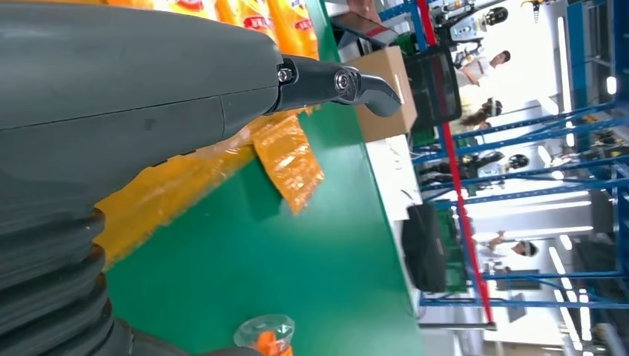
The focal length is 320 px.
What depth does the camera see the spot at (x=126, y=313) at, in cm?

26.7

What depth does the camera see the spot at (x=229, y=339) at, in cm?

36.3

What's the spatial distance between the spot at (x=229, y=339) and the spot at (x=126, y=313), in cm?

13.3

